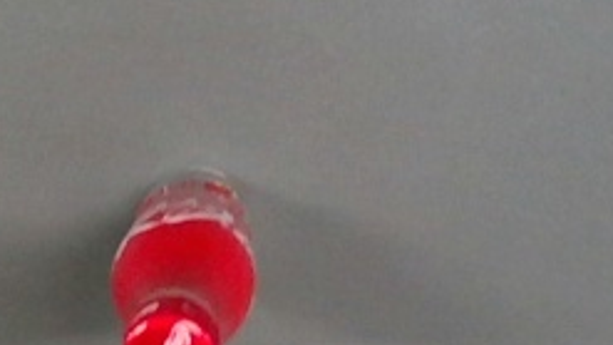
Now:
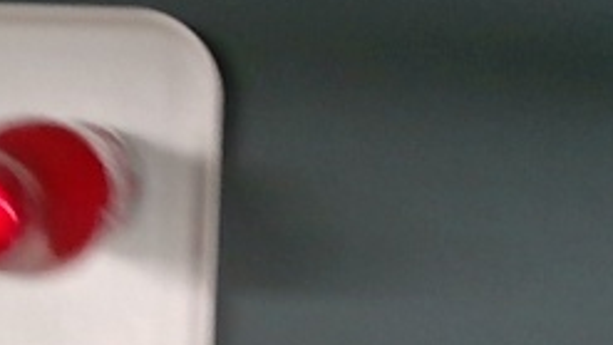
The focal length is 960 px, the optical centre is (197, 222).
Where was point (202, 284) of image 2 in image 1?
out of view
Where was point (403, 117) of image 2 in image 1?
out of view
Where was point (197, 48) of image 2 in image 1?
out of view
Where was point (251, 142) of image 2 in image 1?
out of view
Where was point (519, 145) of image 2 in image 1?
out of view
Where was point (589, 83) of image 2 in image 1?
out of view
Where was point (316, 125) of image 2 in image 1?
out of view
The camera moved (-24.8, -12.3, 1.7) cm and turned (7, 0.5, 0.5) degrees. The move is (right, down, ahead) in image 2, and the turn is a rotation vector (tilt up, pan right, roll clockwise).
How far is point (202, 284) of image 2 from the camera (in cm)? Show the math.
Same point in image 1: out of view, so can't triangulate
Estimated depth ≈ 41.2 cm
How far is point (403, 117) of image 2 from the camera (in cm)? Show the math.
Same point in image 1: out of view, so can't triangulate
Estimated depth ≈ 40.7 cm
